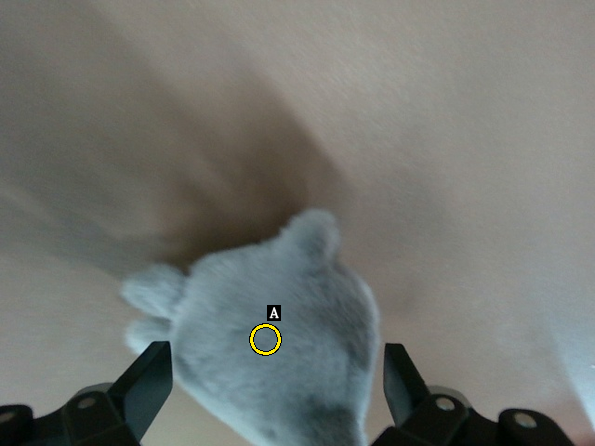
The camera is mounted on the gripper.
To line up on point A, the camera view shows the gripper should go up.
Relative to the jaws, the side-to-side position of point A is 0.3 centimeters left.
